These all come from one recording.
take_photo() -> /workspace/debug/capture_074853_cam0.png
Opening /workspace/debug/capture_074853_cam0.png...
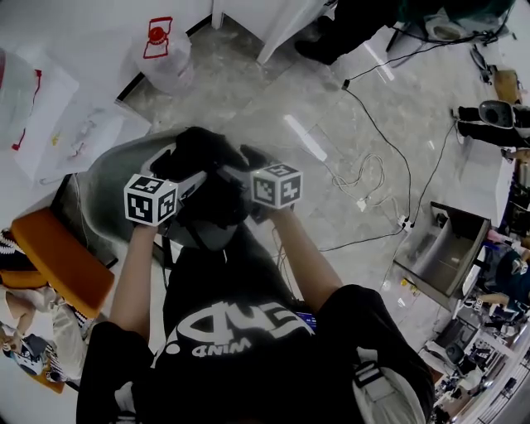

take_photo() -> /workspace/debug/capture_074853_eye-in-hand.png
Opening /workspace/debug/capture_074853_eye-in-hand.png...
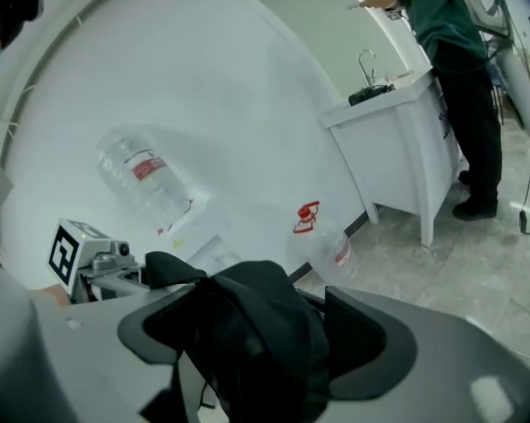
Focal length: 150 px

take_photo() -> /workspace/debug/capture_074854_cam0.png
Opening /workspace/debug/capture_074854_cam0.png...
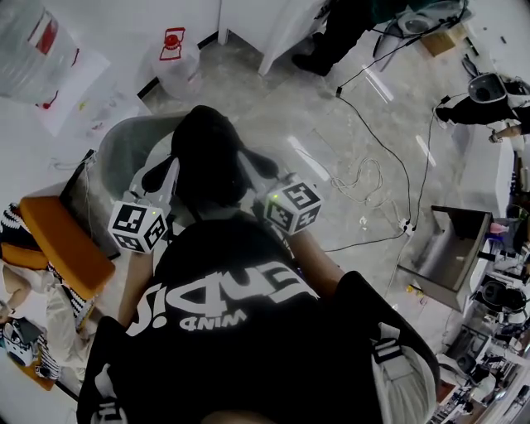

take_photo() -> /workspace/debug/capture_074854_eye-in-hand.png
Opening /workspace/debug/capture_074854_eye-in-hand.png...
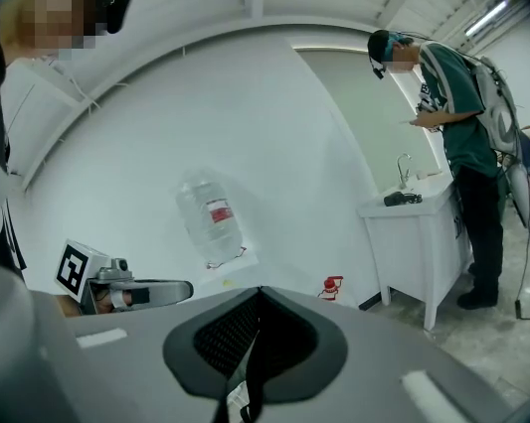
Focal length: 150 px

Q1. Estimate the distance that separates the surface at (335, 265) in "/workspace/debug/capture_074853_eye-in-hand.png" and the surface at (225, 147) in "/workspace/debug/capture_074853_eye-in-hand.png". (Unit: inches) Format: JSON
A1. {"result_in": 33.3}

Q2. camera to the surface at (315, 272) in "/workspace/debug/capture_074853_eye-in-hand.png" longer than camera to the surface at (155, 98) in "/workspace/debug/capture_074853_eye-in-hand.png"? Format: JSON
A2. {"result": true}

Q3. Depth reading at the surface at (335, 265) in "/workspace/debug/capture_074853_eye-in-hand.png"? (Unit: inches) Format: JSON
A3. {"result_in": 29.6}

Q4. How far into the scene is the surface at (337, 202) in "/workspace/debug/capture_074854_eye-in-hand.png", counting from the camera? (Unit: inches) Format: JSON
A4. {"result_in": 37.9}

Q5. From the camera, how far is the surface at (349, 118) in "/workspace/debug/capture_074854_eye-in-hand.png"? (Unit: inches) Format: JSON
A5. {"result_in": 44.0}

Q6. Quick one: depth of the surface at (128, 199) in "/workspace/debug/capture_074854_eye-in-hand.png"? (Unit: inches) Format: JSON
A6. {"result_in": 33.7}

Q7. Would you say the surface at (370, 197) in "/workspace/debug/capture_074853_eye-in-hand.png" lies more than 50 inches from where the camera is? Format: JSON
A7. {"result": false}

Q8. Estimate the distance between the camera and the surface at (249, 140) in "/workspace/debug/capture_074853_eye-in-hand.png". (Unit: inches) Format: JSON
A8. {"result_in": 28.6}

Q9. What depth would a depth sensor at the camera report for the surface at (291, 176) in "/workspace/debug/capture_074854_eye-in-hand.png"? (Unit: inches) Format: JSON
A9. {"result_in": 37.3}

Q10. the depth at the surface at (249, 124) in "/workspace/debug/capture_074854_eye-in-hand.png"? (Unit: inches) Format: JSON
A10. {"result_in": 37.2}

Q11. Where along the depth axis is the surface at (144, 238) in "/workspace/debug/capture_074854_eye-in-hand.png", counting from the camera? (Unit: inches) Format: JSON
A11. {"result_in": 33.3}

